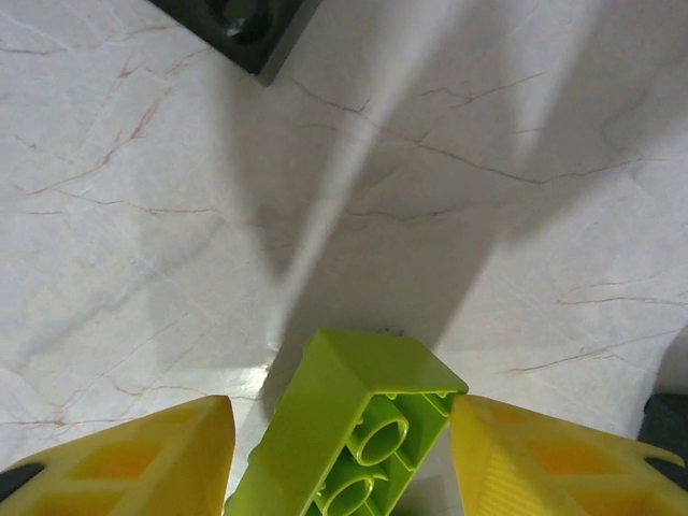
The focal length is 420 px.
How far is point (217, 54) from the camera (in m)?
0.09
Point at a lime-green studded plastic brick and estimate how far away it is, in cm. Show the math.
Pixel: (349, 462)
Edge pixels: (278, 405), (413, 475)
Span in the image = √((413 - 278)² + (475 - 405)²) = 152 px
True span ≈ 3.5 cm
Distance = focal length · true span / span in the image = 420 · 3.5 / 152 = 9.7 cm
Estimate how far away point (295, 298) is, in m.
0.10
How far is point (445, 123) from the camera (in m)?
0.09
